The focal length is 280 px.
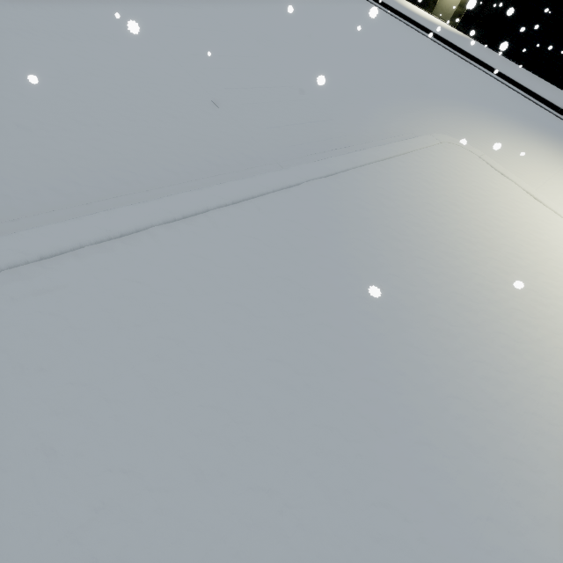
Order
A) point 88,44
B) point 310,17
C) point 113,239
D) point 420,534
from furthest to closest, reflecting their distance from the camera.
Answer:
1. point 310,17
2. point 88,44
3. point 113,239
4. point 420,534

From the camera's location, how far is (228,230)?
3.14 metres

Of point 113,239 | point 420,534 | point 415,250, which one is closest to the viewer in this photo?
point 420,534

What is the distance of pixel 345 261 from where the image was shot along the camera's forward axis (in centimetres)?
338

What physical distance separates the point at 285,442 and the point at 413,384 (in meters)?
1.38

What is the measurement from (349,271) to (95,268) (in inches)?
101

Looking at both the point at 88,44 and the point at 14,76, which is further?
the point at 88,44

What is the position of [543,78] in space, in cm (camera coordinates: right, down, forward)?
(1617, -1253, 1739)

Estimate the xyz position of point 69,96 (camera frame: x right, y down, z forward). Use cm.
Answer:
(-312, -272, 413)

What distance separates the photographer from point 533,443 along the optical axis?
8.76 ft

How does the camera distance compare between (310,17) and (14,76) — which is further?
(310,17)

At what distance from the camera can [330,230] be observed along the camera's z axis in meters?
3.62

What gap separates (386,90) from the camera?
328 inches

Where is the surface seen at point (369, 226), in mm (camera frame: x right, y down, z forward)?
(1224, -761, 3898)

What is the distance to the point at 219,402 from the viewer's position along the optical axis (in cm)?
214

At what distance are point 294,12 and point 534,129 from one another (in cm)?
997

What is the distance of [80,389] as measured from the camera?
195cm

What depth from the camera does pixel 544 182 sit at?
760 cm

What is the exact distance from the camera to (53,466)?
1.70m

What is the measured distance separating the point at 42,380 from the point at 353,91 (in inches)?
345

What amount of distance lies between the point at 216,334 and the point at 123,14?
803 centimetres

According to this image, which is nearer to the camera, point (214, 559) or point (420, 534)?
point (214, 559)

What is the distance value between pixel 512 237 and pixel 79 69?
7.76 metres
